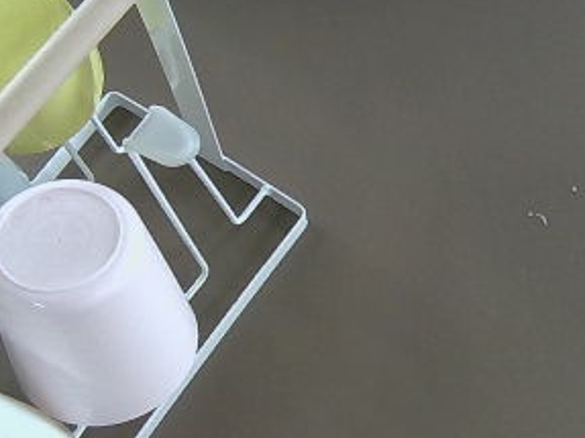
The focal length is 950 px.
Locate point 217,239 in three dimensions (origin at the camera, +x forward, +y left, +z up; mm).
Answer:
(513, 40, -11)

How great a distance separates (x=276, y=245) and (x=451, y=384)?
0.118 m

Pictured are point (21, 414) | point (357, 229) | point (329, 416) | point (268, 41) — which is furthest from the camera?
point (268, 41)

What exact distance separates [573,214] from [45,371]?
28.8 centimetres

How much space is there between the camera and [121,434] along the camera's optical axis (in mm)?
476

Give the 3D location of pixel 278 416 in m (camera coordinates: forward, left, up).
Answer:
(0.474, 0.007, -0.099)

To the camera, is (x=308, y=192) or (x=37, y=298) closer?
(x=37, y=298)

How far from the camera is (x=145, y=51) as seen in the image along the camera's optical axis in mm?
562

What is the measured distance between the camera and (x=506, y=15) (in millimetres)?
555

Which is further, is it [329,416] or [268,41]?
[268,41]

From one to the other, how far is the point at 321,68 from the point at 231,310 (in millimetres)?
153

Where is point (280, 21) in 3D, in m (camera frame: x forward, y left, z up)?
(0.562, 0.006, 0.114)

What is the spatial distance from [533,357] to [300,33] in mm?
229

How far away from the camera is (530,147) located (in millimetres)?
522

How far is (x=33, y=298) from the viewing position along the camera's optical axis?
335mm

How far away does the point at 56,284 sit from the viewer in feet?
1.102

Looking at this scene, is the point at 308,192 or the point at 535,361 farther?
the point at 308,192

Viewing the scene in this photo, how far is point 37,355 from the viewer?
35.6cm

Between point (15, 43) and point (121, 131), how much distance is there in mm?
158

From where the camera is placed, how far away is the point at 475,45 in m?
0.548

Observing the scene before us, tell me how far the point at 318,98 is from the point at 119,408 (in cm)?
22.9

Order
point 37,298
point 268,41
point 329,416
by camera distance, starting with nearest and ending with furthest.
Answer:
point 37,298 < point 329,416 < point 268,41

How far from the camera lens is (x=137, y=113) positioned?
54.1 cm
